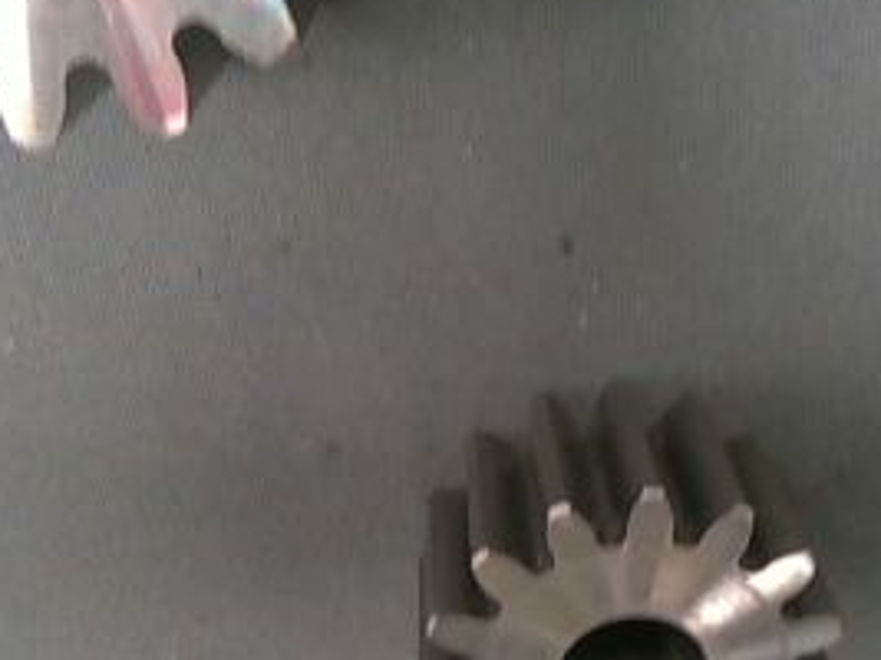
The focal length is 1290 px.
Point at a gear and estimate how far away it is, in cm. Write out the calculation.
Pixel: (631, 625)
Edges: (424, 612), (833, 612)
Apparent span = 833 - 424 = 409 px
Actual span: about 4.0 cm
Distance from the camera = focal length * actual span / apparent span = 1290 * 4.0 / 409 = 12.6 cm
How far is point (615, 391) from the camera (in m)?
0.14
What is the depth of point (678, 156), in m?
0.13
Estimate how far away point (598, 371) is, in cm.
14.3
